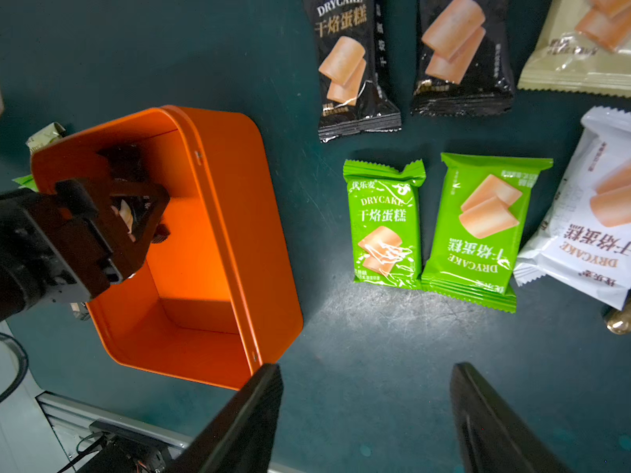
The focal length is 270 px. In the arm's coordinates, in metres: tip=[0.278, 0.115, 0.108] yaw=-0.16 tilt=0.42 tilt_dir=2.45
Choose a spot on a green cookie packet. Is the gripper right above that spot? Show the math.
Green cookie packet: at (486, 183)
Spot straight below the gripper: (412, 283)
Offset right in the picture ≈ 0.037 m
Offset up in the picture ≈ 0.062 m
Picture right, in the arm's axes = (cos(yaw), sin(yaw)) = (cos(-0.16), sin(-0.16)) = (0.987, -0.159)
Picture up, in the arm's axes = (-sin(yaw), cos(yaw)) = (0.159, 0.987)
Move = offset right × picture right + offset up × picture up = 0.037 × (0.987, -0.159) + 0.062 × (0.159, 0.987) = (0.046, 0.055) m
Goal = tip + move = (0.278, 0.115) + (0.046, 0.055) = (0.324, 0.170) m
Distance to move = √(0.046² + 0.055²) = 0.072 m
Lined up (within 0.02 m)? 0.072 ≥ 0.02, so no
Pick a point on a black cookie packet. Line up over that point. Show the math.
Black cookie packet: at (347, 22)
Spot straight below the gripper: (412, 283)
Offset right in the picture ≈ -0.042 m
Offset up in the picture ≈ 0.140 m
Picture right, in the arm's axes = (cos(yaw), sin(yaw)) = (cos(-0.16), sin(-0.16)) = (0.987, -0.159)
Picture up, in the arm's axes = (-sin(yaw), cos(yaw)) = (0.159, 0.987)
Move = offset right × picture right + offset up × picture up = -0.042 × (0.987, -0.159) + 0.140 × (0.159, 0.987) = (-0.019, 0.145) m
Goal = tip + move = (0.278, 0.115) + (-0.019, 0.145) = (0.259, 0.260) m
Distance to move = √((-0.019)² + 0.145²) = 0.146 m
Lined up before the move (within 0.02 m)? 0.146 ≥ 0.02, so no
